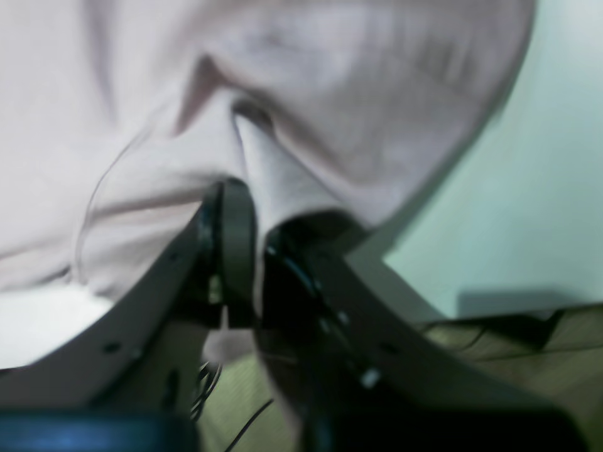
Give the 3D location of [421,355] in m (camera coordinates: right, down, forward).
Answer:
(0.020, 0.021, 0.059)

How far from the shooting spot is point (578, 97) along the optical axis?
0.128 metres

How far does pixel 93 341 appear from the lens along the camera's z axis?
5.6cm

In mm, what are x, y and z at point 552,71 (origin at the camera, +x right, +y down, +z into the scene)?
(88, -54, 129)

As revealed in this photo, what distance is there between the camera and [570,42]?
0.124 meters

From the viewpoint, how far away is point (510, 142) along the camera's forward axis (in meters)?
0.138

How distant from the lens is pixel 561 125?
13.3cm

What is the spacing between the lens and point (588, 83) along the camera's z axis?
0.412ft

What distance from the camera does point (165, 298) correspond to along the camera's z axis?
0.067 m

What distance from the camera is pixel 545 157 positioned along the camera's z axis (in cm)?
13.7

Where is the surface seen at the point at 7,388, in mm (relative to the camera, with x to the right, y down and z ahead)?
(-41, 23, 44)

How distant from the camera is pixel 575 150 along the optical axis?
0.134 metres
